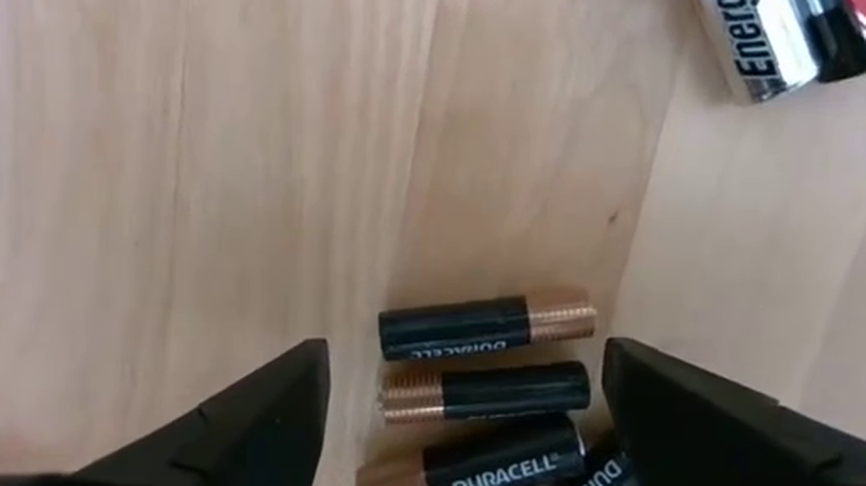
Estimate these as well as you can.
Suppose a robot drags the silvery battery at (755, 16) a little to the right. Relative to the image, is that away from the centre or toward the centre?
1: away from the centre 2: toward the centre
-> 1
To shift the view from the dark battery at (541, 388) toward the silvery battery at (755, 16), should the camera pan left or right?
1: left 2: right
-> 2
